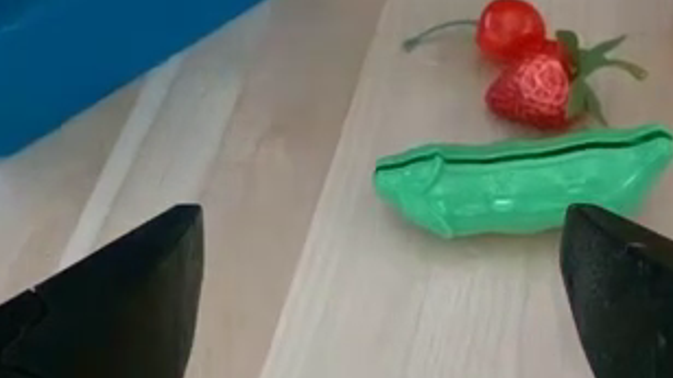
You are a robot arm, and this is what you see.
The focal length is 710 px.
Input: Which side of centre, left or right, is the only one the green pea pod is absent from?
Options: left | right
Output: left
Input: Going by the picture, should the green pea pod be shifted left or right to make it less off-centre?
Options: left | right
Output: left
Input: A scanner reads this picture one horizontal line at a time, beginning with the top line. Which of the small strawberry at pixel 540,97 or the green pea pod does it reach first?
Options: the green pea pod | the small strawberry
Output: the small strawberry
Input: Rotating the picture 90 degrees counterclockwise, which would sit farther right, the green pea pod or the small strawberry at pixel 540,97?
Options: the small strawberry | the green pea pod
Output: the green pea pod
